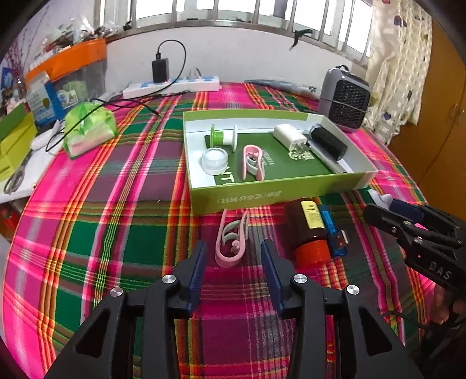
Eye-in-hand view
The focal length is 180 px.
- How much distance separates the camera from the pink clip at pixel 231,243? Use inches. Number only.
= 6
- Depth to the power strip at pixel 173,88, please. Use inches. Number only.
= 14
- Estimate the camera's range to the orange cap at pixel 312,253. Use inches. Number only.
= 5
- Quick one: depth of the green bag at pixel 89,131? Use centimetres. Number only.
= 19
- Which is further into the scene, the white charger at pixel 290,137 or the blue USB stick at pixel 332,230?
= white charger
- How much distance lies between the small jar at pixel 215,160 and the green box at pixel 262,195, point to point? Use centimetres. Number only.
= 6
